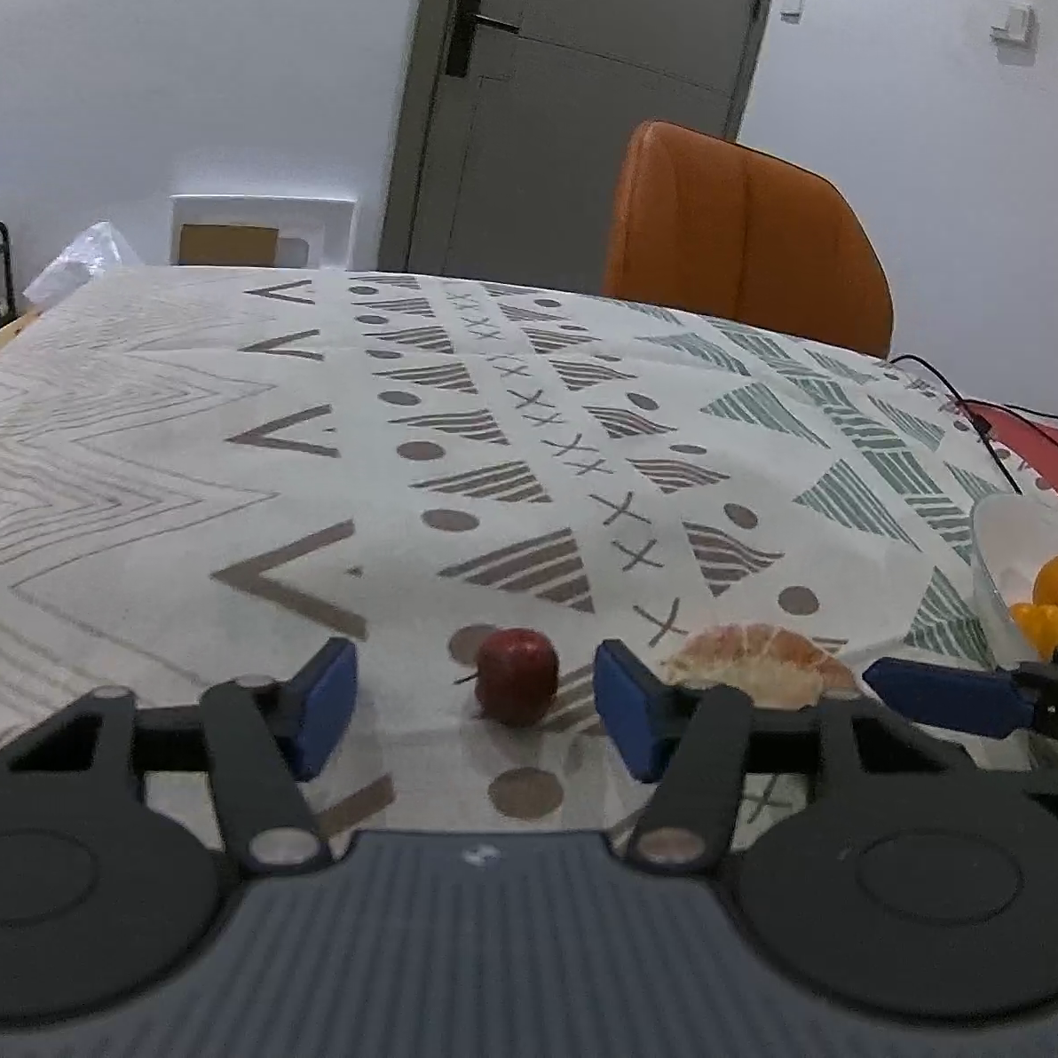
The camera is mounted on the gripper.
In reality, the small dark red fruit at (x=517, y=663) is 0.8 inches wide.
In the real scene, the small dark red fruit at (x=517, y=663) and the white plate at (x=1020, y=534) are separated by 11.1 inches, point to point.
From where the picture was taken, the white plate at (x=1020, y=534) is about 9.9 inches away.
